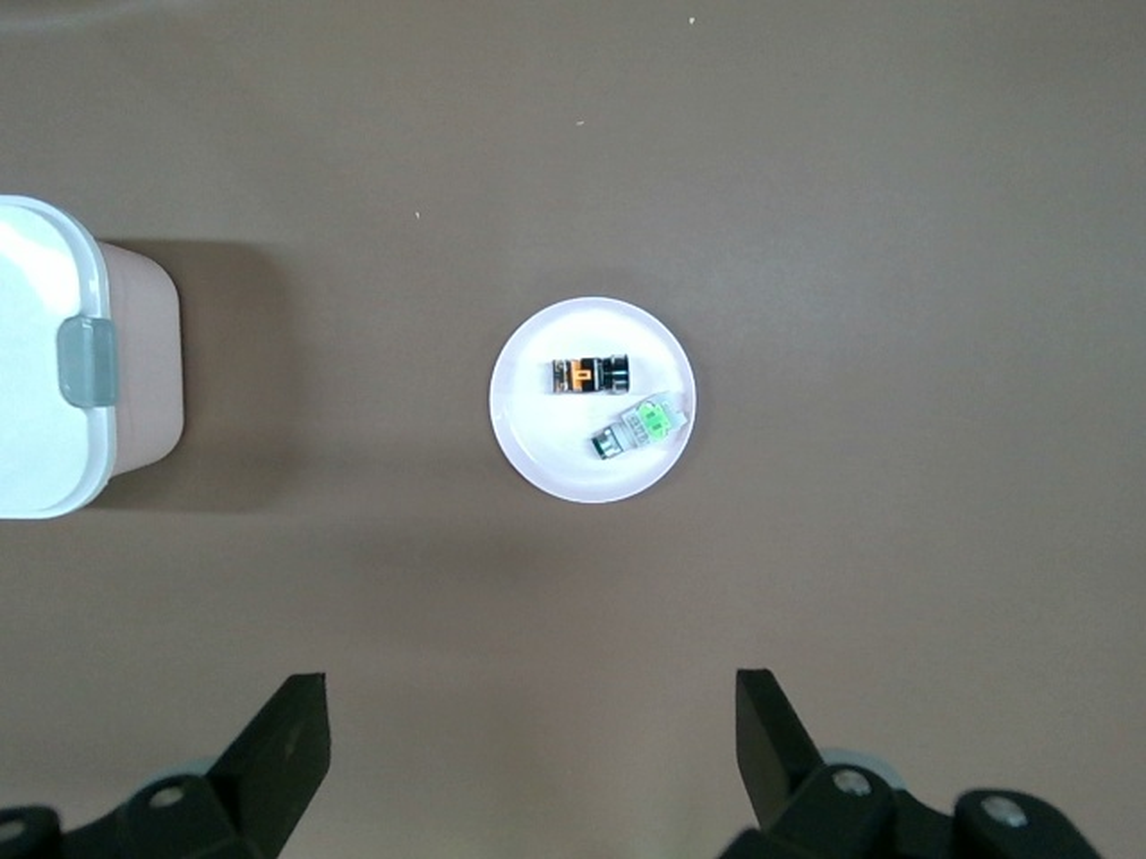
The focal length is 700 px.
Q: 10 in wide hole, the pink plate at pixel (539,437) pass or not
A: yes
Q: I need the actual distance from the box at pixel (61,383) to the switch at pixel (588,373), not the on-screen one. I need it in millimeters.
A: It comes to 404 mm.
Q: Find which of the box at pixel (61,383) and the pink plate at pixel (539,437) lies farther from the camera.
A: The pink plate lies farther out.
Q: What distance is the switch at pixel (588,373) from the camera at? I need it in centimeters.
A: 62.1 cm, roughly.
